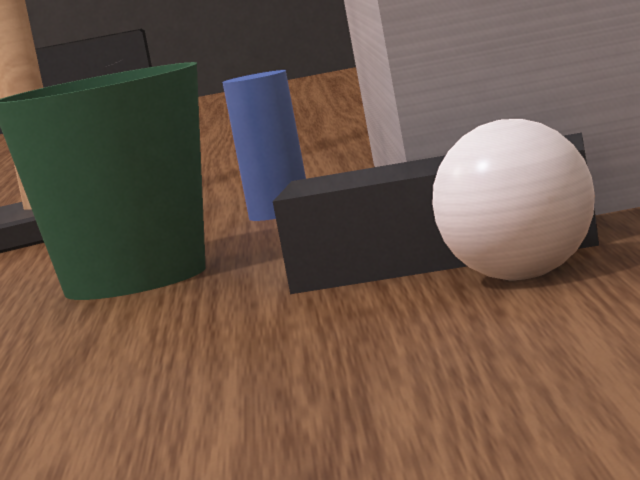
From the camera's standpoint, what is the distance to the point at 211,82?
14.143 feet

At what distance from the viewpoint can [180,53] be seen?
434.2cm

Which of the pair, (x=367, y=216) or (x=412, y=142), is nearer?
(x=367, y=216)

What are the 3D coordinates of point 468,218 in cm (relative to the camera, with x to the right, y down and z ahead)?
(5.1, -0.7, 63.2)

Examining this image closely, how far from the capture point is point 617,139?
29.63 inches

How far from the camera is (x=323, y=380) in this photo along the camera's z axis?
562mm

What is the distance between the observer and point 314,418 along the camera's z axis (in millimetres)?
519

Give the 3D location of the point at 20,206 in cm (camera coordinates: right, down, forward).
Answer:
(-16.8, -1.9, 104.1)

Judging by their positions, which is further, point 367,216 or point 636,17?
point 636,17

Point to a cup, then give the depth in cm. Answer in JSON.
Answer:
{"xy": [113, 177], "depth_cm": 76.1}

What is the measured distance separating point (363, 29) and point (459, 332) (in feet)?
1.070

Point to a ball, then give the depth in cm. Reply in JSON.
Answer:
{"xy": [513, 199], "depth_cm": 62.5}

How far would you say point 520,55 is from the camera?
0.746 metres

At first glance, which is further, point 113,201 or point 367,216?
point 113,201

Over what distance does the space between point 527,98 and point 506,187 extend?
131 mm

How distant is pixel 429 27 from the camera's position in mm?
743

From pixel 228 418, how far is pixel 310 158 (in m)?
0.613

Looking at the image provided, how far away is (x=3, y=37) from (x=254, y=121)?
175 millimetres

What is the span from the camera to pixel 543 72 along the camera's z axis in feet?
2.452
